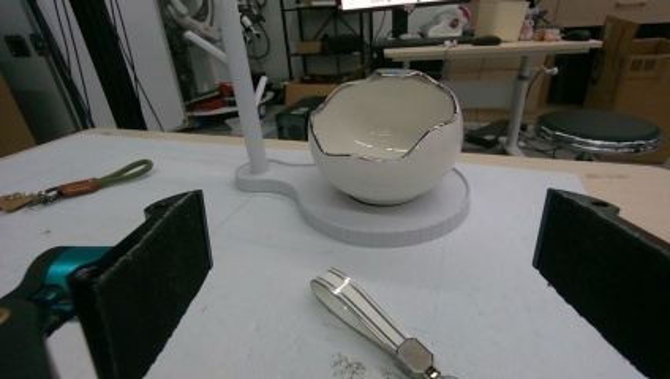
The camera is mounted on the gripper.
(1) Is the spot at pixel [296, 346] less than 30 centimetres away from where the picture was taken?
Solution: Yes.
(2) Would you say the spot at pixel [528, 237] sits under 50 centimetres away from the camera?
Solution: Yes.
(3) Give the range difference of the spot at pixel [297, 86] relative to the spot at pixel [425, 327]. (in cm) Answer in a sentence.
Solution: The additional distance from the camera to the spot at pixel [297, 86], beyond the spot at pixel [425, 327], is 239.0 centimetres.
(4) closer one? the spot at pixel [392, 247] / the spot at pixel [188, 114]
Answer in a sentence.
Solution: In the depth comparison of the spot at pixel [392, 247] and the spot at pixel [188, 114], the closer one is the spot at pixel [392, 247].
